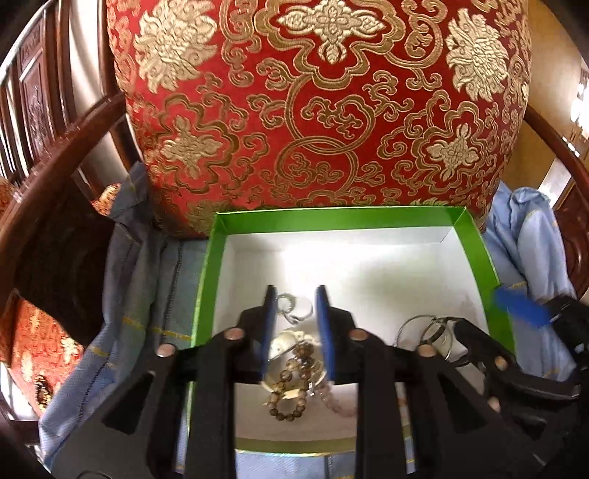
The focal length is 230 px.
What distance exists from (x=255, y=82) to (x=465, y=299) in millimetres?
294

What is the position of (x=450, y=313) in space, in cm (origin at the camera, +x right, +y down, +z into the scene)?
(17.6, 8.8, 20.0)

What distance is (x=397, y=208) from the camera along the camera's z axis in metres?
0.206

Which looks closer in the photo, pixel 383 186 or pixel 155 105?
pixel 155 105

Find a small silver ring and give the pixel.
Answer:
(291, 306)

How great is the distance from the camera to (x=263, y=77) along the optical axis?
0.393 feet

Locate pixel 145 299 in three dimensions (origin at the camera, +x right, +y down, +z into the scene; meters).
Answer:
(-0.159, 0.070, 0.198)

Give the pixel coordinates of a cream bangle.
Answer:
[291,346]

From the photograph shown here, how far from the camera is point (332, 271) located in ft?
0.808

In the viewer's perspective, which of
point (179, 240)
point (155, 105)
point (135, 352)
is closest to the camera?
point (155, 105)

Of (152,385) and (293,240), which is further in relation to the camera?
(293,240)

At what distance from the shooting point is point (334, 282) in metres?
0.238

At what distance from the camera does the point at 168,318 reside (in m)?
0.211

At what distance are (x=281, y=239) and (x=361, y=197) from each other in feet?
0.312

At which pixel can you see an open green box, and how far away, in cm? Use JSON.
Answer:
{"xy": [331, 215], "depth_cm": 21.5}

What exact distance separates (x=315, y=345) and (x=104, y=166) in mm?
532

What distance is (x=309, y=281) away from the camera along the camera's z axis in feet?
0.793

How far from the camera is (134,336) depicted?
0.525 ft

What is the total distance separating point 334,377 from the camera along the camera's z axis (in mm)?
64

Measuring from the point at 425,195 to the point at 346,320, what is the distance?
165 mm

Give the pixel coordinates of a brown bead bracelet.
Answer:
(291, 401)
